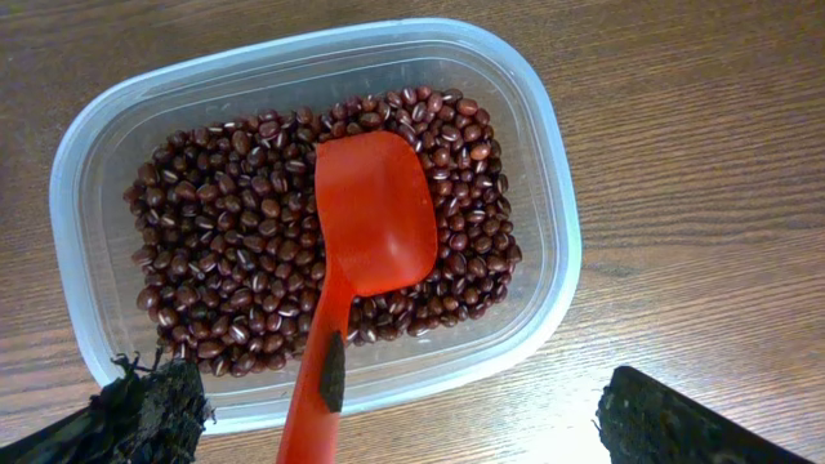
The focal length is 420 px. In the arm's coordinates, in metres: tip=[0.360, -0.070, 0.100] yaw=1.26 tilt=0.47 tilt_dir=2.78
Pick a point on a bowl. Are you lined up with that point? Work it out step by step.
Bowl: pixel (313, 68)
Going straight down, the gripper lands at: (404, 334)
Offset right in the image ≈ -0.031 m
Offset up in the image ≈ 0.090 m
Image right, in the arm's axes = (cos(yaw), sin(yaw)) = (cos(1.26), sin(1.26)) = (0.306, 0.952)
Image up, in the arm's axes = (-sin(yaw), cos(yaw)) = (-0.952, 0.306)
Move = offset right · image right + offset up · image up = -0.031 · (0.306, 0.952) + 0.090 · (-0.952, 0.306) = (-0.095, -0.002) m
Goal = tip + move = (0.360, -0.070) + (-0.095, -0.002) = (0.265, -0.072) m
Distance to move = √((-0.095)² + (-0.002)²) = 0.095 m
Lined up (within 0.02 m)? 0.095 ≥ 0.02, so no
